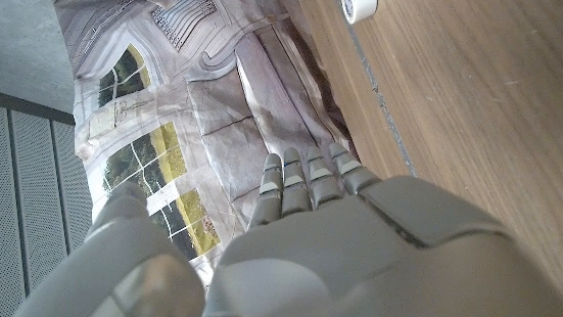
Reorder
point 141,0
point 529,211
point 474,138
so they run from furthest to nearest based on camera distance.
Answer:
point 141,0
point 474,138
point 529,211

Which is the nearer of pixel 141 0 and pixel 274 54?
pixel 274 54

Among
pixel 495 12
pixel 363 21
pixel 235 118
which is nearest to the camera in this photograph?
pixel 495 12

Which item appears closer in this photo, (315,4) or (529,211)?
(529,211)

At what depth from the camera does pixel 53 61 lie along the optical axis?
3.519 feet

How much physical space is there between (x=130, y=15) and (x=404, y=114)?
2.767ft

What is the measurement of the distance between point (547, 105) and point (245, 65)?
23.54 inches

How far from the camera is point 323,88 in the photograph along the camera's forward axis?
2.025ft

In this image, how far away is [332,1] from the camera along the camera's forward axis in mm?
389

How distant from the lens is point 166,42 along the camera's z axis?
698mm

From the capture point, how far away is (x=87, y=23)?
2.513 ft

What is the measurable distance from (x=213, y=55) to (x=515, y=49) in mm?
664

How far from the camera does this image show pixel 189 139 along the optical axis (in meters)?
0.595

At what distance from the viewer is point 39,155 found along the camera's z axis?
117.7 centimetres

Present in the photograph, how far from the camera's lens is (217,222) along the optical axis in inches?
22.65

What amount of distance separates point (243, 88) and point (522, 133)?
0.593 meters

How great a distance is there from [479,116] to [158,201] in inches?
25.26

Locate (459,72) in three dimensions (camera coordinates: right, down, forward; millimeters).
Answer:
(133, -59, 176)

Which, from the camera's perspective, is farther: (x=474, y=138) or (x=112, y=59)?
(x=112, y=59)

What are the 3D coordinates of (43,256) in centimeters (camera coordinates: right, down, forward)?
(-113.8, 42.8, 105.2)

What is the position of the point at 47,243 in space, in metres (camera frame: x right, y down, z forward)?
(-1.146, 0.384, 1.079)

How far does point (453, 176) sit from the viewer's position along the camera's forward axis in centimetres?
22.6

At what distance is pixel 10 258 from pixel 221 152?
1.170 meters
